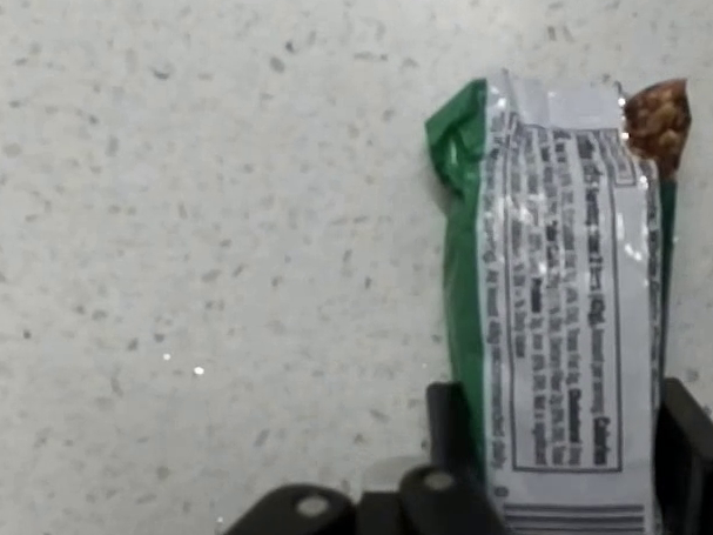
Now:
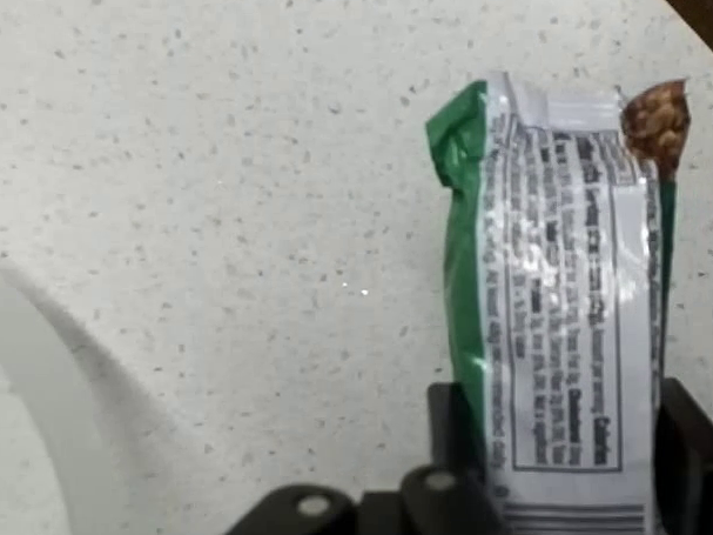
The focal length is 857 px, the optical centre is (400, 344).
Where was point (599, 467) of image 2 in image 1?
moved
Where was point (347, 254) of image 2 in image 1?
[171, 308]
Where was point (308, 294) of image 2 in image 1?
[104, 371]
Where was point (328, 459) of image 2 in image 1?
out of view
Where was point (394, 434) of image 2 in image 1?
out of view
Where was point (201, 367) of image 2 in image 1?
out of view
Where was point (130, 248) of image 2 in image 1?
out of view
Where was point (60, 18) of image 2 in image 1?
out of view
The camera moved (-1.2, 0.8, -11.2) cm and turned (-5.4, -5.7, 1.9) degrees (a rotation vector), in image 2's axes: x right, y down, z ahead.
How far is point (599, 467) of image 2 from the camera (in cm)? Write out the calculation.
In image 1: it moved, so can't triangulate
Depth ≈ 15.6 cm
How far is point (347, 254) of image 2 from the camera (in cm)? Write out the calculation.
In image 1: (171, 308)
Lens distortion: small
With the camera's turn undone = (171, 308) rotated by (5.4, 5.7, -1.9) degrees = (256, 234)
Parallax in x = 256 − 347 = -91 px
Pixels from centre = 256 − 400 = -144 px
Depth = (focal length × move right − pixels from centre × move ahead) / parallax = (857 × (-1.2) − (-144) × (-11.2)) / (-91) = (-1028.4 − 1612.8) / (-91) = -2641.2 / (-91) = 29.0 cm
